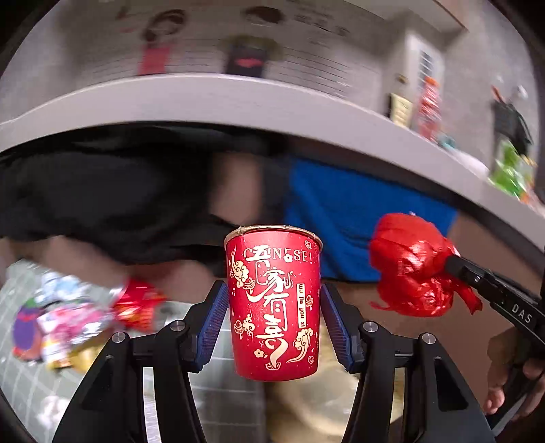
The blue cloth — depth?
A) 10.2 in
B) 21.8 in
A)
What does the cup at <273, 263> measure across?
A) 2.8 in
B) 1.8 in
B)
